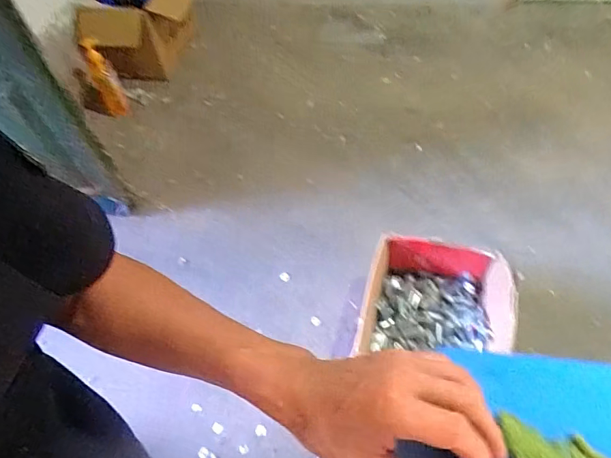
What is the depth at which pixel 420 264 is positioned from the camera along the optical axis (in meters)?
1.07

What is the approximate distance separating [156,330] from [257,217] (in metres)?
0.94

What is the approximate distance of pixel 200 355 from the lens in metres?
0.36

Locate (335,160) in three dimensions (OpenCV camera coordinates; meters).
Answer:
(0.104, -0.232, 1.522)

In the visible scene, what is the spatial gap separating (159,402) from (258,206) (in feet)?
1.90

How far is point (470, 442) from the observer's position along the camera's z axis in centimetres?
27.1

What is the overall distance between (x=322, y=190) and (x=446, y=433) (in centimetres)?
121.8

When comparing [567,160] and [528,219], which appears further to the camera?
[567,160]

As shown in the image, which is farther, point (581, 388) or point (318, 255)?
point (318, 255)

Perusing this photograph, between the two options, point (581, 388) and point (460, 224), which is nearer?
point (581, 388)

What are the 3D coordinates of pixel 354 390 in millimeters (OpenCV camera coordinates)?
(32, 106, 294)

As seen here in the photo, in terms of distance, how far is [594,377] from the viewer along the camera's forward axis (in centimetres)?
36.9

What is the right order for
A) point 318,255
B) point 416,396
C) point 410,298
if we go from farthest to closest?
point 318,255 → point 410,298 → point 416,396

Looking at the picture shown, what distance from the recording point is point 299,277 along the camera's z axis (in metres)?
1.19

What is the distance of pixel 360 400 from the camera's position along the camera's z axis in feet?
0.94

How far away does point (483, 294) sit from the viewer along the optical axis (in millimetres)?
1059

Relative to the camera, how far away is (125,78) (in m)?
1.81

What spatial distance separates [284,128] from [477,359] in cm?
126.0

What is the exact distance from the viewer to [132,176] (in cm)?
147.0

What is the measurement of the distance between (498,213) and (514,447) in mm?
1030

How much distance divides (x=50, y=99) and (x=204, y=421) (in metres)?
0.80

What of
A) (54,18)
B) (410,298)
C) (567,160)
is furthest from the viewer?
(54,18)

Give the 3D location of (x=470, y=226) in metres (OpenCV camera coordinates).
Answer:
(0.467, -0.006, 1.252)
